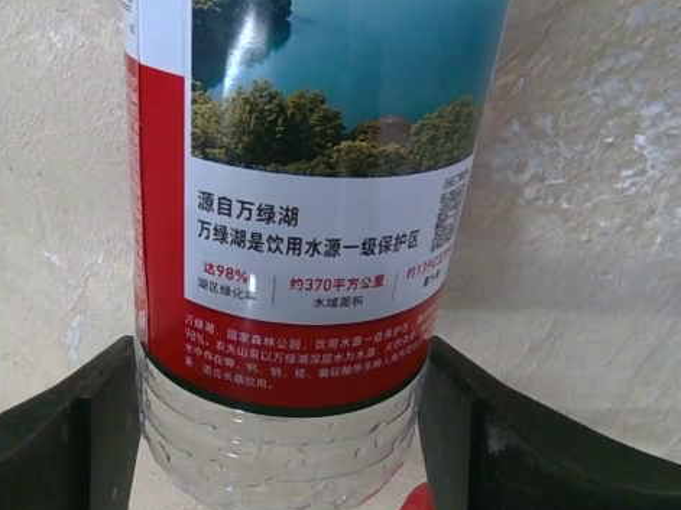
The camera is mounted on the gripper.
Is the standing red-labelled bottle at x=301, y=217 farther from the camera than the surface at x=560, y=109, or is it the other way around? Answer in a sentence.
When the standing red-labelled bottle at x=301, y=217 and the surface at x=560, y=109 are compared by camera distance, the farther is the surface at x=560, y=109.
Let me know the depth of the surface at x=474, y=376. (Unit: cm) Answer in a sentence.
The camera is separated from the surface at x=474, y=376 by 11.6 centimeters.
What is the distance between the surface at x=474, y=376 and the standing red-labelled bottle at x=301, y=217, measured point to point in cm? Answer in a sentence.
The direct distance between the surface at x=474, y=376 and the standing red-labelled bottle at x=301, y=217 works out to 4.8 centimeters.
